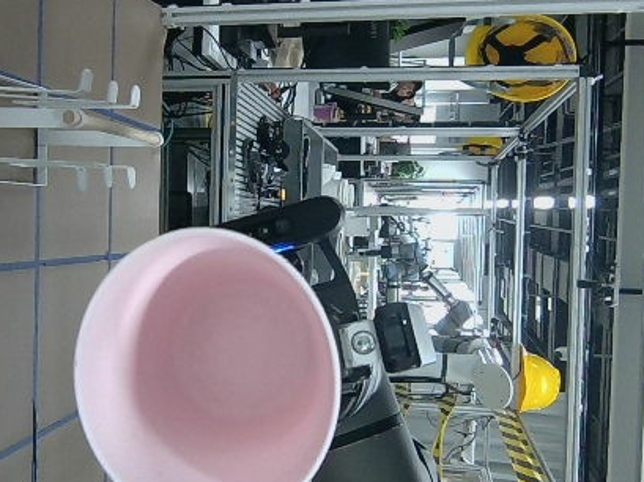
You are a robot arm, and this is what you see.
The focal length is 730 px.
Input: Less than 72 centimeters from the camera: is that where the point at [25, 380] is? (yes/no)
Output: no
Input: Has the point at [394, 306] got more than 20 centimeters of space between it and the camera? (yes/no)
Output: yes
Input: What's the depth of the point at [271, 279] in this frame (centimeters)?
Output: roughly 25.2 centimeters
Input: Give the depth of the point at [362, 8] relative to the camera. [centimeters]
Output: roughly 138.1 centimeters
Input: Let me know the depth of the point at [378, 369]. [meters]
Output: roughly 0.332 meters
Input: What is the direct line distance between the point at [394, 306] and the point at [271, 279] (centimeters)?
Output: roughly 10.6 centimeters
